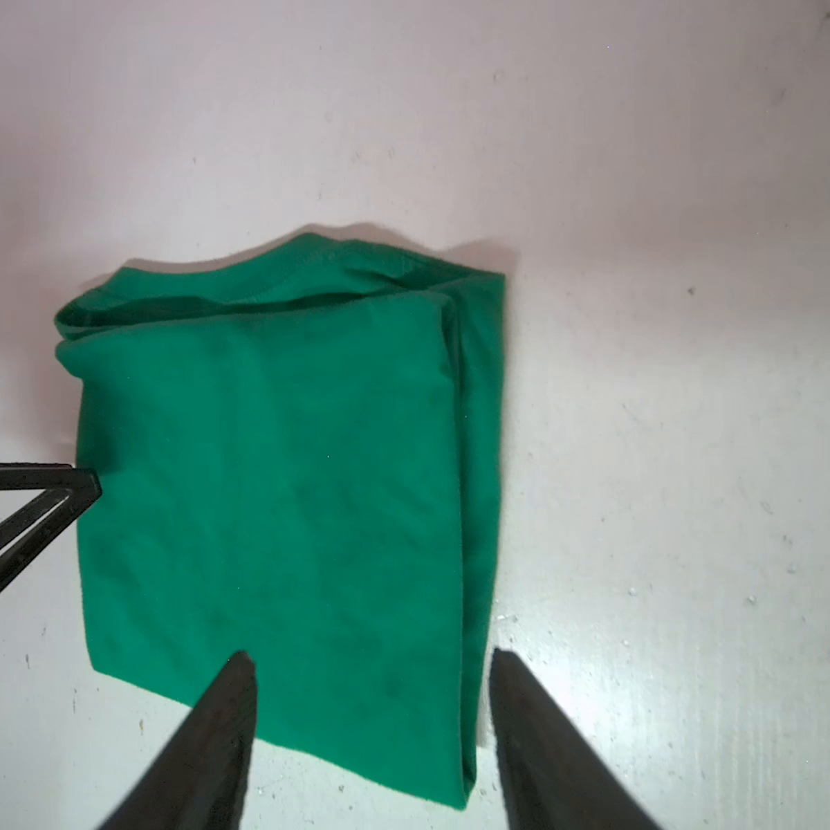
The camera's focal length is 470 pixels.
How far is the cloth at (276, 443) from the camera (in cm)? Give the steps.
True span ≈ 23.7 cm
Edges: (271, 742), (281, 244)
Span in the image = √((281 - 271)² + (742 - 244)²) = 498 px
Distance from the camera = focal length · true span / span in the image = 470 · 23.7 / 498 = 22.4 cm
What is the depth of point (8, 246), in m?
0.326
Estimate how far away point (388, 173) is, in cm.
20.5
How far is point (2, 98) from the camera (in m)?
0.321
